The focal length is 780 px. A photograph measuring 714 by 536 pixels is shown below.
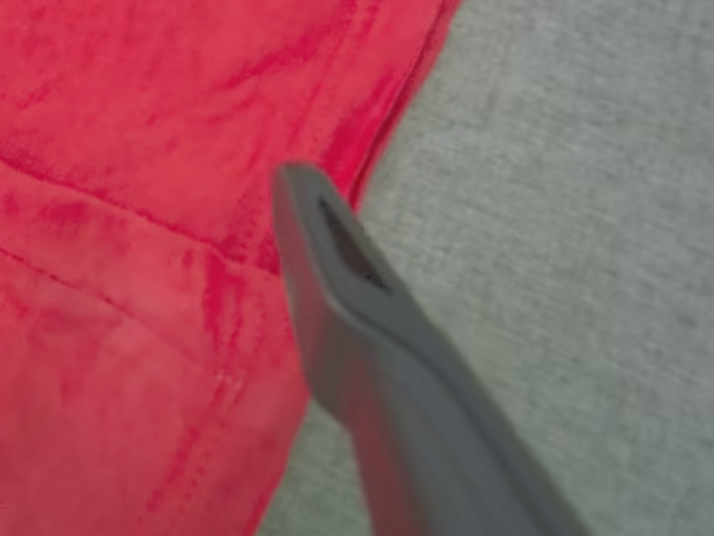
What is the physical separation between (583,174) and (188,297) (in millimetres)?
83

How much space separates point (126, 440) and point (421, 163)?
0.259 ft

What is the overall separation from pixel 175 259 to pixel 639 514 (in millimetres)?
92

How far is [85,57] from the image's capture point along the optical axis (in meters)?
0.15

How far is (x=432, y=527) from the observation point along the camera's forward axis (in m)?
0.07

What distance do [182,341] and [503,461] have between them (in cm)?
7.8

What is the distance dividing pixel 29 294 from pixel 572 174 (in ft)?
0.36

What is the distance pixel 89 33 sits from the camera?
0.497ft

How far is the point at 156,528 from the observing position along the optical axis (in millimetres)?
134

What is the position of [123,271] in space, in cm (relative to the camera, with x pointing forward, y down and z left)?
(14.2, 0.2, 4.3)

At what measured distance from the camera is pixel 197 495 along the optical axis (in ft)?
0.45

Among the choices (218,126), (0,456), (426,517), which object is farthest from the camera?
(218,126)

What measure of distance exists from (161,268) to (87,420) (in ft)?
0.10

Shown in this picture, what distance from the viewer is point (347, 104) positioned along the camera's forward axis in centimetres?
16.0

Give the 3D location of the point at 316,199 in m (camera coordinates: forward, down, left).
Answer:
(0.100, -0.009, 0.005)

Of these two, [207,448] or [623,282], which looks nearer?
[207,448]

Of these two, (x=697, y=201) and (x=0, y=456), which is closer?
(x=0, y=456)

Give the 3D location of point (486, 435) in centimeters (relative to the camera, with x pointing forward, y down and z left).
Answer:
(7.8, 1.4, -1.1)

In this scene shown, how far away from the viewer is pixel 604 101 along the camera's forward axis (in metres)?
0.18

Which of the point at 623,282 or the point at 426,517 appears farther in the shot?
the point at 623,282

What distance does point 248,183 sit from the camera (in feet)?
0.50

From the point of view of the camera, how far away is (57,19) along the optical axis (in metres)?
0.15

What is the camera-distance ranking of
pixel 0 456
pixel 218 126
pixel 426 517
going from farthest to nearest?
pixel 218 126 → pixel 0 456 → pixel 426 517
